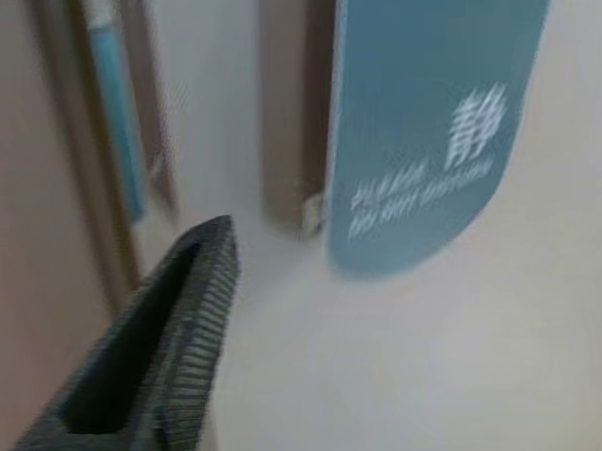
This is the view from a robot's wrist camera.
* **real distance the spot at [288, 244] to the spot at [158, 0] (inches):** 5.0
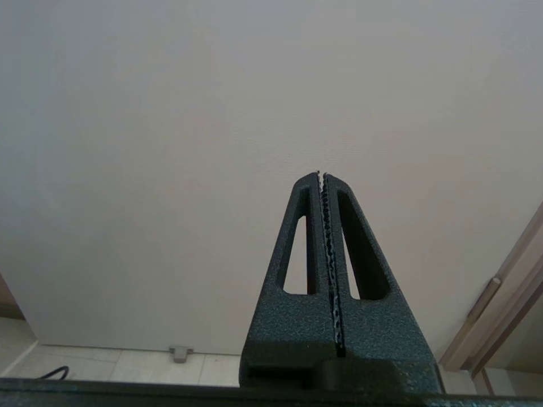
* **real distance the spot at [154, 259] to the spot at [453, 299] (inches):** 22.0
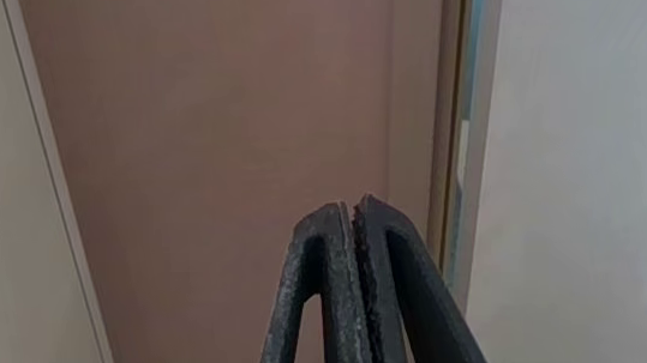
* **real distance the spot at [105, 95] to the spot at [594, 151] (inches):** 14.3
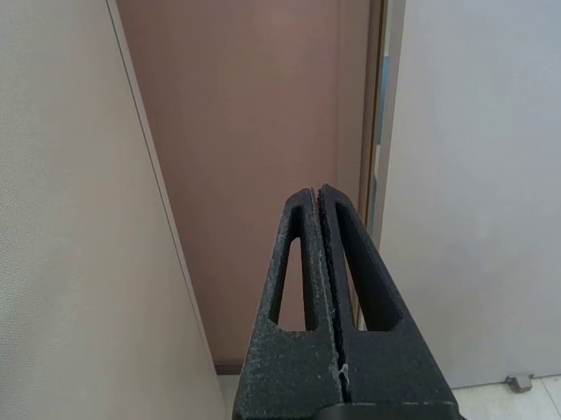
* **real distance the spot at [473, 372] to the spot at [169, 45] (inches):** 31.3
